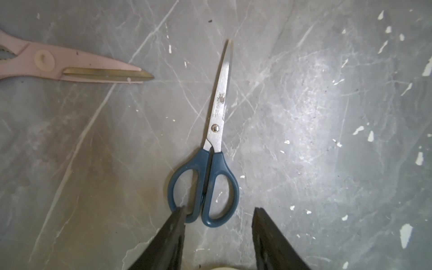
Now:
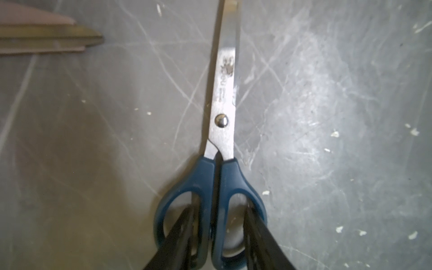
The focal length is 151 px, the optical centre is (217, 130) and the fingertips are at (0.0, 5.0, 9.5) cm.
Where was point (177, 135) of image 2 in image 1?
[189, 135]
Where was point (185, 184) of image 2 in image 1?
[190, 164]
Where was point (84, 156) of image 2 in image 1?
[132, 143]
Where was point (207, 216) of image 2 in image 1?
[201, 187]
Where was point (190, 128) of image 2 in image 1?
[197, 131]
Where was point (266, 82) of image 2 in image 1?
[244, 107]
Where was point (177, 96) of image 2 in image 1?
[191, 111]
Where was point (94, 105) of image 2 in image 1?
[142, 113]
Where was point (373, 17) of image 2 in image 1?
[307, 74]
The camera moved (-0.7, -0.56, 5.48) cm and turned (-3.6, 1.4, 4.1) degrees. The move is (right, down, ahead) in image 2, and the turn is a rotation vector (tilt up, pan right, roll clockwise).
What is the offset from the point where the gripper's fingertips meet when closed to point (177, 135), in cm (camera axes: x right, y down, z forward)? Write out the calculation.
Match in image 1: (189, 135)
Lens distortion: small
With the camera's turn undone = (189, 135) rotated by (3.6, -1.4, -4.1) degrees = (185, 128)
Shift in x = 185 - 177 = 8 px, too small to triangulate
Estimated depth: about 8.5 cm
Right of the camera = (x - centre x) * depth / focal length = (177 - 217) * 8.5 / 151 = -2.3 cm
Down from the camera = (y - centre y) * depth / focal length = (135 - 130) * 8.5 / 151 = 0.3 cm
From the fingertips = (right, down, depth) - fingertips = (-2.3, 0.3, 8.5) - (0.0, 5.0, 9.5) = (-2.3, -4.7, -1.0) cm
If I closed now, would that point be between the fingertips? no
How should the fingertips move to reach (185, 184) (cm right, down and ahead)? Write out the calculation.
Match in image 1: (190, 164)
Lens distortion: small
With the camera's turn undone = (190, 164) rotated by (3.6, -1.4, -4.1) degrees = (189, 156)
Shift in y = 156 - 184 = -28 px
Pixels from centre = 156 - 130 = 26 px
Depth = (focal length * move down - pixels from centre * move ahead) / shift = (151 * (-0.56) - 26 * 5.48) / (-28) = (-84.56 - 142.48) / (-28) = -227.04 / (-28) = 8.1 cm
Right of the camera: about -1.7 cm
Down from the camera: about 2.7 cm
From the fingertips = (right, down, depth) - fingertips = (-1.7, 2.7, 8.1) - (0.0, 5.0, 9.5) = (-1.7, -2.3, -1.4) cm
If I closed now, would that point be between the fingertips? no
